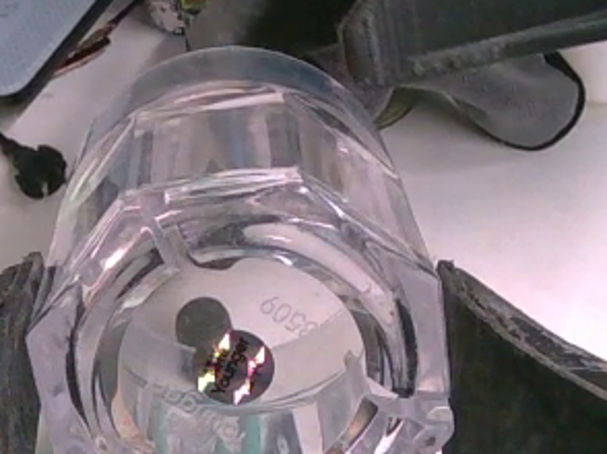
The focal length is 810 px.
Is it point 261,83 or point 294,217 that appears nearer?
point 294,217

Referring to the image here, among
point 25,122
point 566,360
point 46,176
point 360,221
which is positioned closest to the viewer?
point 566,360

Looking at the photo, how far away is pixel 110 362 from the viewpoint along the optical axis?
0.123 m

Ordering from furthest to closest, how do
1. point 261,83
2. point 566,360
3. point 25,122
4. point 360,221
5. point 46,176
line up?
point 25,122 > point 46,176 > point 261,83 > point 360,221 > point 566,360

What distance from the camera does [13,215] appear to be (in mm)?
444

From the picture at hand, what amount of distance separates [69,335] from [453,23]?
8.6cm

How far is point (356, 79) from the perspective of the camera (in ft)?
0.475

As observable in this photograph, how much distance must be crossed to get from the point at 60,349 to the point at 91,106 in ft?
1.330

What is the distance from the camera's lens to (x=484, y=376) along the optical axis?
11.9 cm

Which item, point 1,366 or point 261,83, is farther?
point 261,83

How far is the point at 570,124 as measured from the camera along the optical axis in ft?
1.534

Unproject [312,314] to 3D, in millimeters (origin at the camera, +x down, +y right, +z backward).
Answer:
(13, 1, -126)

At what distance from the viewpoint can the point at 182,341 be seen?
0.126 meters

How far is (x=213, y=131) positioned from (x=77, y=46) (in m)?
0.431

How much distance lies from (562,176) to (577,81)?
0.177ft

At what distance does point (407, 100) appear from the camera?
1.616ft

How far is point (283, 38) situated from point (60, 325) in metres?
0.136

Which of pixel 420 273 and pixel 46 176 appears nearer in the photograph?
pixel 420 273

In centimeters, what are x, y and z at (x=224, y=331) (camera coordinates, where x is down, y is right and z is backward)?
(1.6, -1.3, -12.6)

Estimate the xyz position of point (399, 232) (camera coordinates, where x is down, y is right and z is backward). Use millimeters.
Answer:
(1, 15, -129)

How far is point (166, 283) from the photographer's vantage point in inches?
4.79

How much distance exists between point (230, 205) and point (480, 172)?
0.356 m

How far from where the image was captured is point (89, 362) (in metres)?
0.122
